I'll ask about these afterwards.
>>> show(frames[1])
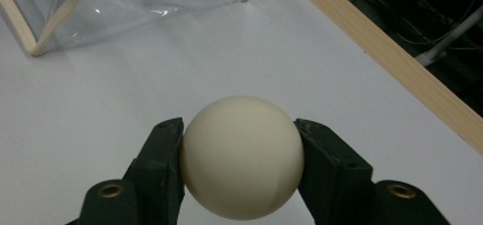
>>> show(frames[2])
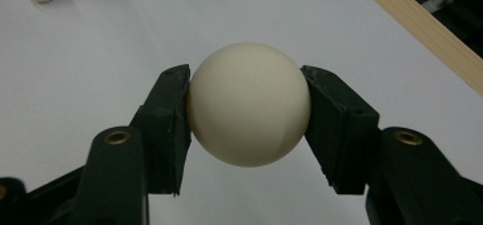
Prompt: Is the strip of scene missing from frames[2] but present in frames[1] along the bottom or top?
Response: top

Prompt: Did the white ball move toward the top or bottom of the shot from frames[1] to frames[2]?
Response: top

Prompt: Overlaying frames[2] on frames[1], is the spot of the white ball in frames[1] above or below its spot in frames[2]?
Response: below

